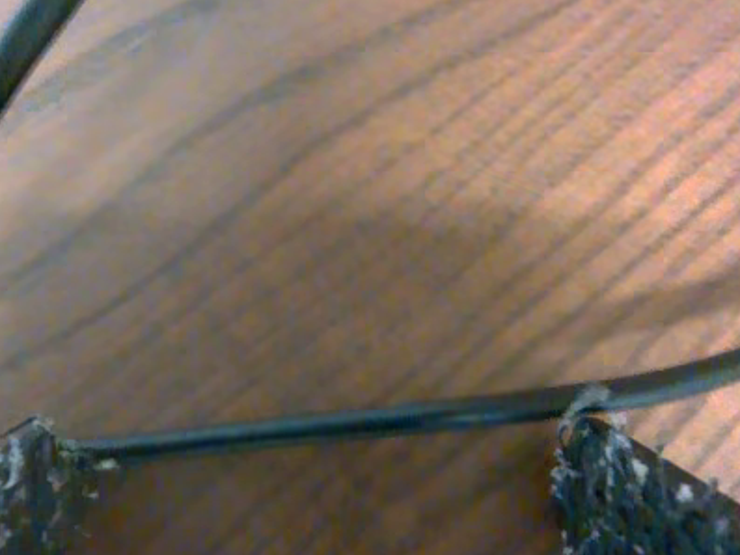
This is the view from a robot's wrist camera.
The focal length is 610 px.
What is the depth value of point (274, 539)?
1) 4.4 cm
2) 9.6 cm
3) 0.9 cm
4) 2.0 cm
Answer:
2
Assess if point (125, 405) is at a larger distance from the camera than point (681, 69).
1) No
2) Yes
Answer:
1
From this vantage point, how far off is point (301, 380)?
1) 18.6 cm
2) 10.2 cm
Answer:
2
